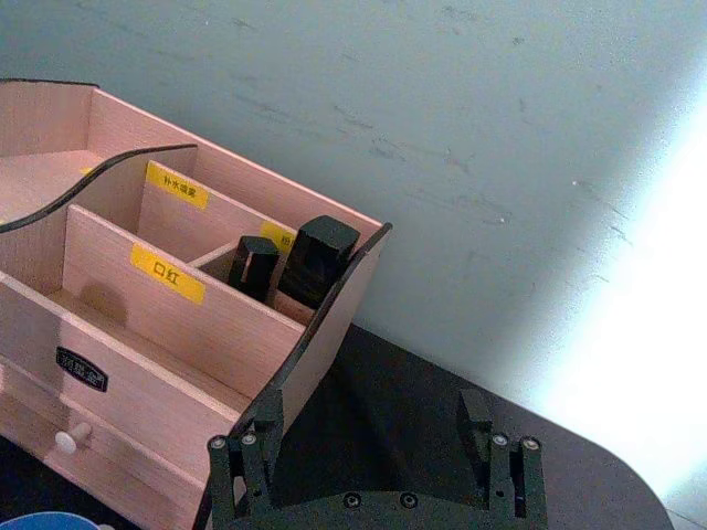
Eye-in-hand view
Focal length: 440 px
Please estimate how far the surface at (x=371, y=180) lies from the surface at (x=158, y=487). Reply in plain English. The Euclidean distance from the surface at (x=371, y=180) to the surface at (x=158, y=487) measures 28.8 centimeters.
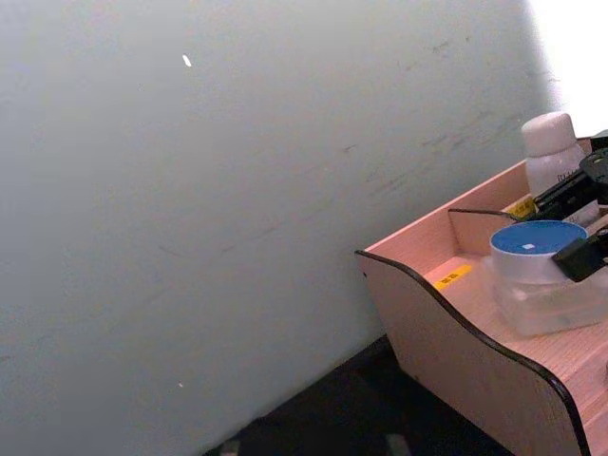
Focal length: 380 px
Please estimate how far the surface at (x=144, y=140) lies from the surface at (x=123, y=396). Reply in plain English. The Euclidean distance from the surface at (x=144, y=140) to the surface at (x=123, y=396) measures 26.2 centimeters.
